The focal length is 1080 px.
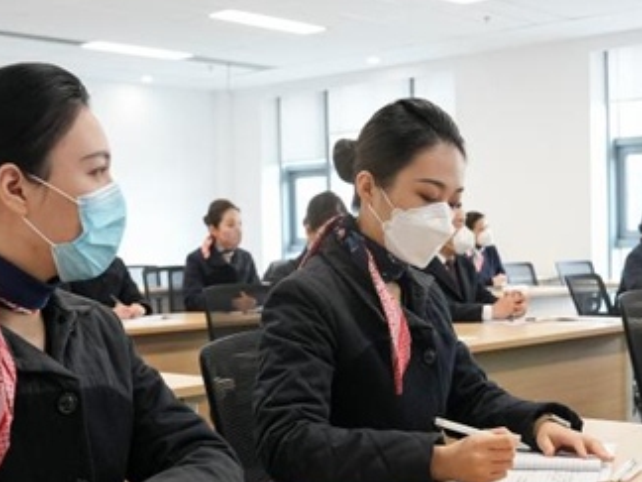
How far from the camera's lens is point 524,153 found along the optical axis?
1084 cm

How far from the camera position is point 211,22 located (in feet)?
30.4

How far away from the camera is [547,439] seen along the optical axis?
1.87 metres

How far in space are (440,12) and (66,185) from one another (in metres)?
7.97

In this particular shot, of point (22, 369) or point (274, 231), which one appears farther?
point (274, 231)

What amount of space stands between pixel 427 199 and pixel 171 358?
3564mm

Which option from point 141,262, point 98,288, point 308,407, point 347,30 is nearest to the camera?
point 308,407

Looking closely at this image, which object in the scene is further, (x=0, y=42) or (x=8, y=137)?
(x=0, y=42)

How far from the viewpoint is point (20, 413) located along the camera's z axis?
4.33 ft

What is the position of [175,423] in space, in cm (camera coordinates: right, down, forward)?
(-21, 26, 157)

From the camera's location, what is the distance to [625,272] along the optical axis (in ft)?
24.6

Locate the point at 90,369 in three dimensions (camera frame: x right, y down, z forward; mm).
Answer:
(-310, 174, 1462)

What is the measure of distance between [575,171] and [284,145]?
13.7 ft

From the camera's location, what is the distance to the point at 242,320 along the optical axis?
4708 millimetres

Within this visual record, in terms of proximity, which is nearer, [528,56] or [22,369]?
[22,369]

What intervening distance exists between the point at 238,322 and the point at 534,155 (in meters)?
6.64

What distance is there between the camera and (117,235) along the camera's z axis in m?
1.44

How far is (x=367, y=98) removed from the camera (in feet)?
41.2

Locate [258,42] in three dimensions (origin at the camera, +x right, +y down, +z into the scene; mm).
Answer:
(-572, -1826, 10186)

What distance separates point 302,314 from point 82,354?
50 centimetres

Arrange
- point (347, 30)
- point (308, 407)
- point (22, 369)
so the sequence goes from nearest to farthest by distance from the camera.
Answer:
point (22, 369) < point (308, 407) < point (347, 30)

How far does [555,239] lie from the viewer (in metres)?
10.6

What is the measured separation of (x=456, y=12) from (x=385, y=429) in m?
7.56
